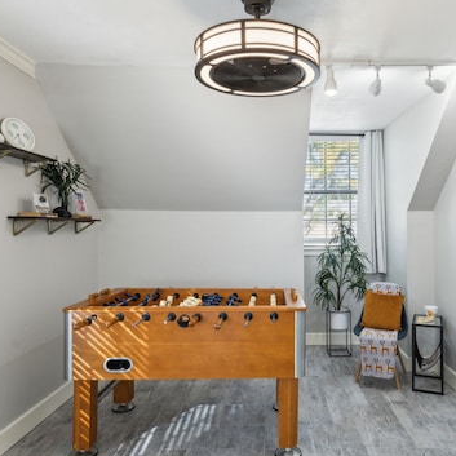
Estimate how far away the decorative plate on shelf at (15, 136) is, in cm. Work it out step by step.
Edge pixels: (0, 123), (35, 144)
Actual size ≈ 27.7 cm
Apparent size = √((35 − 0)² + (144 − 123)²) = 41 px
Focal length ≈ 430 px
Depth = focal length × actual size / apparent size = 430 × 27.7 / 41 = 290.5 cm
